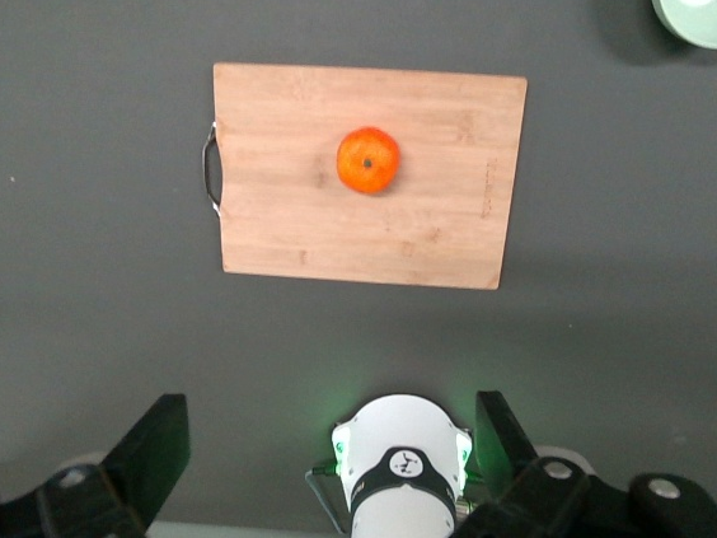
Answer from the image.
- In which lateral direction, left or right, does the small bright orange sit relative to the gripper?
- Right
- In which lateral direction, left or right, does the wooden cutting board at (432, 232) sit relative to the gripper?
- Right
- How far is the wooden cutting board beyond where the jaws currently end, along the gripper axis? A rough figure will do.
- About 40 cm
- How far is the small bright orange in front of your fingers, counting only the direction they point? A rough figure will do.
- About 33 cm
